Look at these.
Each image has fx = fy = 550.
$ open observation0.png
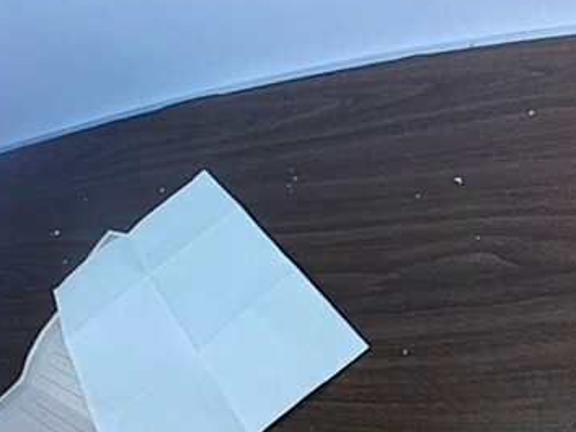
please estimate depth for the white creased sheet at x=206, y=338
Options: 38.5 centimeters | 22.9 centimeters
38.5 centimeters
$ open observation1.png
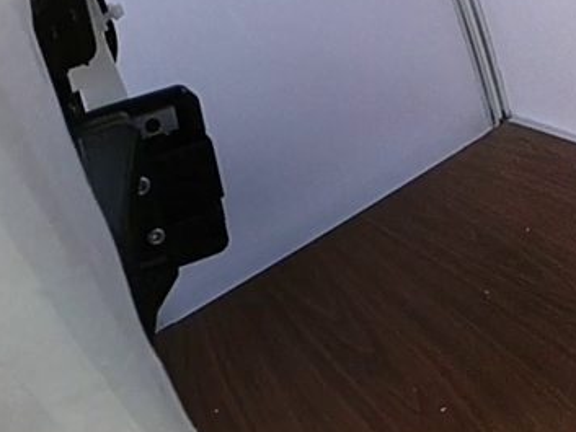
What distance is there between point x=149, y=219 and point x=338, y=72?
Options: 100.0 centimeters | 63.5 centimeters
63.5 centimeters
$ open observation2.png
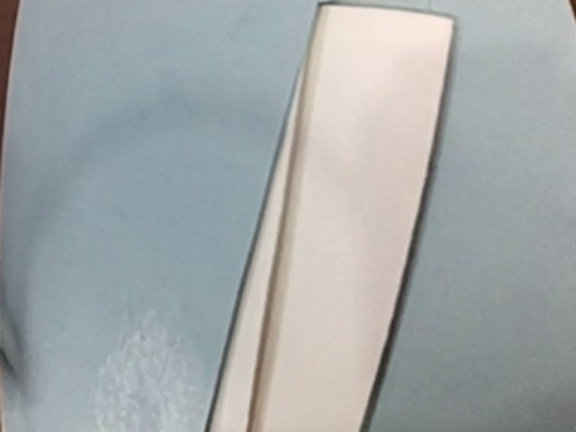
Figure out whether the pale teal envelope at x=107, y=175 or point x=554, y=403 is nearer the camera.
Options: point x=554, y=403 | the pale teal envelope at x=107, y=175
point x=554, y=403
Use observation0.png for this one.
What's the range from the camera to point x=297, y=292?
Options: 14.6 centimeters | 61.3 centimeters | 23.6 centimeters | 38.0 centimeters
38.0 centimeters
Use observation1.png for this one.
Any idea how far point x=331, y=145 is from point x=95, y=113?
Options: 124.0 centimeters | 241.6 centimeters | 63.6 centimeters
63.6 centimeters
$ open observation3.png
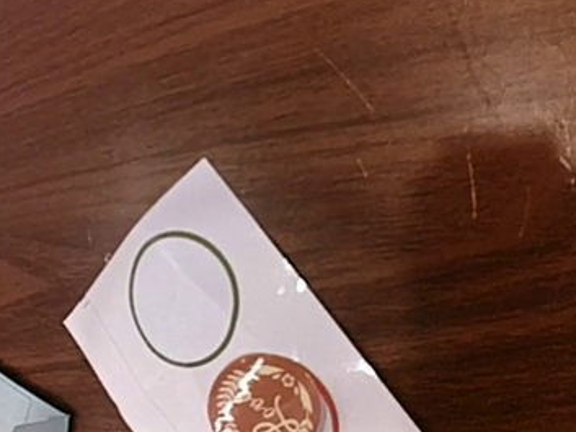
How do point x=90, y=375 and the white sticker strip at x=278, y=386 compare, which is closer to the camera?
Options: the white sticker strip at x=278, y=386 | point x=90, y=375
the white sticker strip at x=278, y=386
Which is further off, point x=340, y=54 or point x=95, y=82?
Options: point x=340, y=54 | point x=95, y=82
point x=95, y=82
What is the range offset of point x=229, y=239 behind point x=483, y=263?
2.2 centimeters
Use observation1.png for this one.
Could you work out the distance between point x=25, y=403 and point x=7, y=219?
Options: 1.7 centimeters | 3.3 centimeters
3.3 centimeters
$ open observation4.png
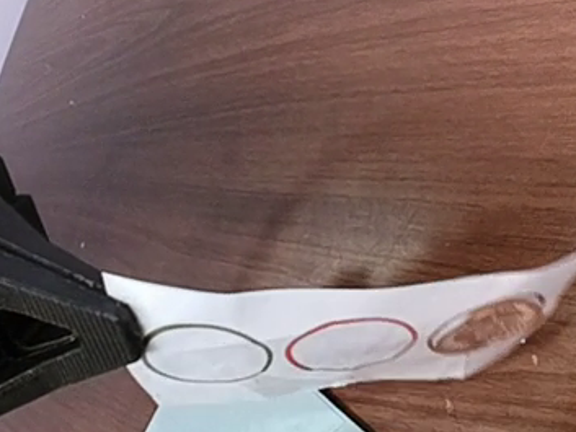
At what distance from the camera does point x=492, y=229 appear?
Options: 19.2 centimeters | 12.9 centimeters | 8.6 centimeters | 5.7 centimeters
19.2 centimeters
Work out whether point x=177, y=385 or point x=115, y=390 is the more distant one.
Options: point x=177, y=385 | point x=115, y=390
point x=115, y=390
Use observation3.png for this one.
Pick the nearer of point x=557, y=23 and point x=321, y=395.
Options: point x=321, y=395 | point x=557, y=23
point x=557, y=23
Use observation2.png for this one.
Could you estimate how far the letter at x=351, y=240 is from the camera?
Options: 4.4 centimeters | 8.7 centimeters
8.7 centimeters
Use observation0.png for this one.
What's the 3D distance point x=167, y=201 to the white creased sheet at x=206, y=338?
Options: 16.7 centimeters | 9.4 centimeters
16.7 centimeters
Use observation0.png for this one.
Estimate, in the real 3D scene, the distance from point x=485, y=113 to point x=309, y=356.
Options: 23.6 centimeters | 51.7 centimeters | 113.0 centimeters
23.6 centimeters
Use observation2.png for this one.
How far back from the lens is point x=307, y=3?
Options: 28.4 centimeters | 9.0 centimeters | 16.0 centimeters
9.0 centimeters
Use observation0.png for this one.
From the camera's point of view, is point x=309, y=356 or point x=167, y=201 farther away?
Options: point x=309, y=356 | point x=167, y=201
point x=167, y=201
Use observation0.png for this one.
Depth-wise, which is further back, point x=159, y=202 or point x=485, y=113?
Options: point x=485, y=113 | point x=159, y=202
point x=159, y=202
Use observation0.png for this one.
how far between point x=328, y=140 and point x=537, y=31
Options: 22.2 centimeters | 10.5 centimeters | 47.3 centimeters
22.2 centimeters
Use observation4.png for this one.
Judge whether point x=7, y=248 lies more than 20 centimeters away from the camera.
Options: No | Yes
No
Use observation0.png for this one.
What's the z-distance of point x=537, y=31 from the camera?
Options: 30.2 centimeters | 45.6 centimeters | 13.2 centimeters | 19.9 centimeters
45.6 centimeters
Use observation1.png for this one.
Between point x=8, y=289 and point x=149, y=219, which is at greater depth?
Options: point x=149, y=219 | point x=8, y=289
point x=149, y=219
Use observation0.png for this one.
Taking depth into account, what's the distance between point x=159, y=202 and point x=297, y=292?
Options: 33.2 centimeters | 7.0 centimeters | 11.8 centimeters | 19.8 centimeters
19.8 centimeters
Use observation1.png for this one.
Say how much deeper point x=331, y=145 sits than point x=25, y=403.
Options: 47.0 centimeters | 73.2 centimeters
73.2 centimeters
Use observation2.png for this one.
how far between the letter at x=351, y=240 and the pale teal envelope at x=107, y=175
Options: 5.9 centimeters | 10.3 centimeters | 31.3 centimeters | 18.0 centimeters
5.9 centimeters
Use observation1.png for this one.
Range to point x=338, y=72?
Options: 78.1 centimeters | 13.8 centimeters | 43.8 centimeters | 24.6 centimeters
78.1 centimeters
